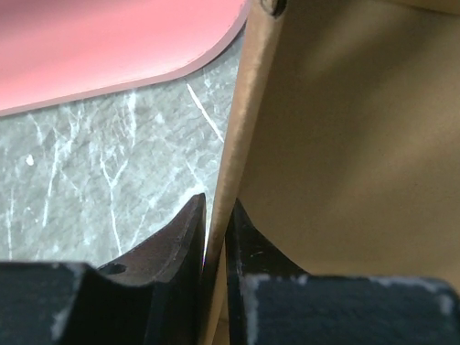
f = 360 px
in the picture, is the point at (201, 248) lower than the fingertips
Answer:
Yes.
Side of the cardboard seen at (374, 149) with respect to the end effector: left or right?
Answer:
Looks like right.
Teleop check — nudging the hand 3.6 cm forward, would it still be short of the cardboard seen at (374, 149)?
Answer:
no
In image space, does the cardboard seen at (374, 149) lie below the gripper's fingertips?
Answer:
No.
